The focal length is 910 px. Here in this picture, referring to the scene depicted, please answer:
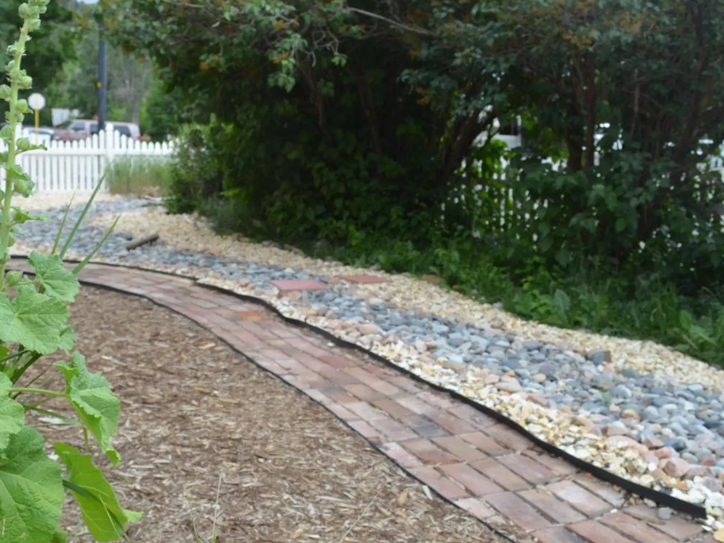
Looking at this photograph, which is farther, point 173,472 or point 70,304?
point 70,304

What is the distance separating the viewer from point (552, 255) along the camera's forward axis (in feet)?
20.3

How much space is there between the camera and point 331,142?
8054mm

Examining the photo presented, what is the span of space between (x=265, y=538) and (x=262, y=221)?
19.8 ft

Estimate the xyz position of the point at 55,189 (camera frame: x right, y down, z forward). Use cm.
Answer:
(-483, -130, 1415)

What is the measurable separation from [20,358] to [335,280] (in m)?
4.53

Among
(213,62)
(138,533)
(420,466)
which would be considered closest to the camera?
(138,533)

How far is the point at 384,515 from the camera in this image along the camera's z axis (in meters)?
2.81

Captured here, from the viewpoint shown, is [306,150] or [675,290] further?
[306,150]

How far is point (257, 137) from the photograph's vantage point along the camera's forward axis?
825 centimetres

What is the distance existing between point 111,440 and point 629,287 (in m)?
3.75

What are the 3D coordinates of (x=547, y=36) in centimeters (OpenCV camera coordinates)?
(110, -140, 549)

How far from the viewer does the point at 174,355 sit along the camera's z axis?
14.0 feet

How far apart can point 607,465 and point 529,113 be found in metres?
4.26

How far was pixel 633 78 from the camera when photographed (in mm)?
5622

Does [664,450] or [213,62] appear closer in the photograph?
[664,450]

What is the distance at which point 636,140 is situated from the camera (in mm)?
5988

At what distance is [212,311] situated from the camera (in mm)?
5169

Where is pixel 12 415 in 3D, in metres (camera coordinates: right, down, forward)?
(-0.53, 0.22, 1.38)

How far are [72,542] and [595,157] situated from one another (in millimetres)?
4959

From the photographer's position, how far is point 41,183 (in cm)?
1376

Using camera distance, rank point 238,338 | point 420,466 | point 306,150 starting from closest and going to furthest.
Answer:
point 420,466 < point 238,338 < point 306,150

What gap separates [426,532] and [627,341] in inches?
100
